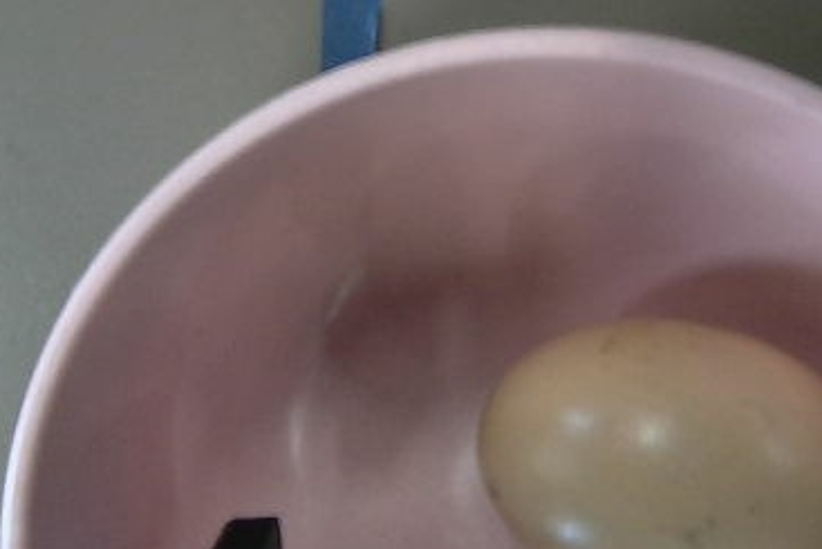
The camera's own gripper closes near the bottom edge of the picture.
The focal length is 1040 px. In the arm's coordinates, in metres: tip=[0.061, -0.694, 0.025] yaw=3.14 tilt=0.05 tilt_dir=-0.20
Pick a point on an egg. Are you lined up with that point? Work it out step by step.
Egg: pixel (675, 464)
Going straight down, the gripper lands at: (590, 537)
Error right in the picture ~ 0.012 m
Error up in the picture ~ 0.018 m
Picture right, in the arm's axes = (cos(yaw), sin(yaw)) = (cos(3.14), sin(3.14)) = (-1.000, 0.002)
Picture up, in the arm's axes = (-sin(yaw), cos(yaw)) = (-0.002, -1.000)
Move = error right * picture right + error up * picture up = 0.012 * (-1.000, 0.002) + 0.018 * (-0.002, -1.000) = (-0.012, -0.018) m
New position = tip + move = (0.061, -0.694) + (-0.012, -0.018) = (0.049, -0.712) m
Length of the move = sqrt((-0.012)**2 + (-0.018)**2) = 0.022 m
Lined up (within 0.02 m)? 0.022 >= 0.02, so no
